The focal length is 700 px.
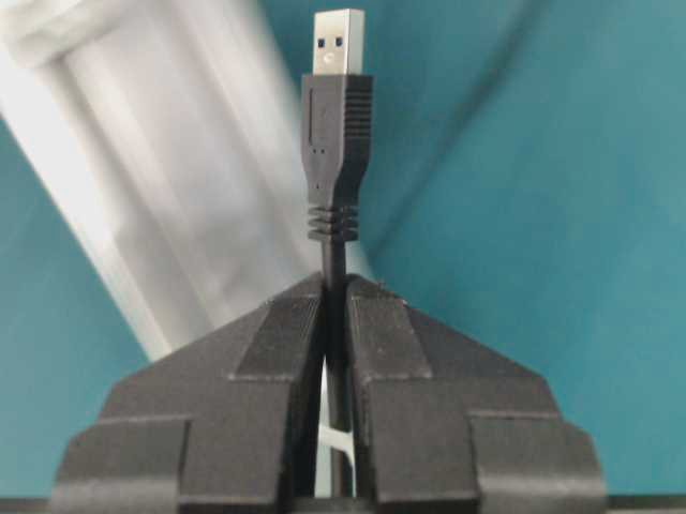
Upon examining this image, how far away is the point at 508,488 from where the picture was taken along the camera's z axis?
78mm

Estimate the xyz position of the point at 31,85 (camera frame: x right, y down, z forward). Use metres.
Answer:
(-0.071, -0.042, 0.160)

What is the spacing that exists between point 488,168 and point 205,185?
0.345ft

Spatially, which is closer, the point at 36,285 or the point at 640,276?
the point at 36,285

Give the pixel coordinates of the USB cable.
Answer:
(338, 268)

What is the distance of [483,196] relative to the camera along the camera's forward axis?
0.238m

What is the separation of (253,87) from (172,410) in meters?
0.106

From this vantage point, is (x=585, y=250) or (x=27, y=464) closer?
(x=27, y=464)

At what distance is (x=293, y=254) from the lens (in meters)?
0.185

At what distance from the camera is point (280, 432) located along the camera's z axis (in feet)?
0.279

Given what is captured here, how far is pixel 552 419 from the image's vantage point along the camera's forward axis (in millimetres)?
83

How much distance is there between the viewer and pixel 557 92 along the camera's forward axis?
0.776 ft

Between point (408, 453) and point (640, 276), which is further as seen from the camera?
point (640, 276)

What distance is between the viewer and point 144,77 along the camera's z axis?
0.542ft

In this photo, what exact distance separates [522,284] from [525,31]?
86mm

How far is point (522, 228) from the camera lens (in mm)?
245

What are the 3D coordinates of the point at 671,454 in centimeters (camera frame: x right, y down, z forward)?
(14.0, 7.9, 29.2)
